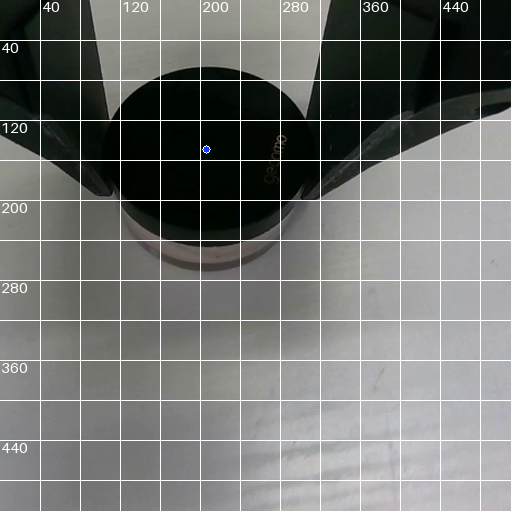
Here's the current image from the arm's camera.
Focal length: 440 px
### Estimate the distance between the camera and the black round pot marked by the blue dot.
About 125 millimeters

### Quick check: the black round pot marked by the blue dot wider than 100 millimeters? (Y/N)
N

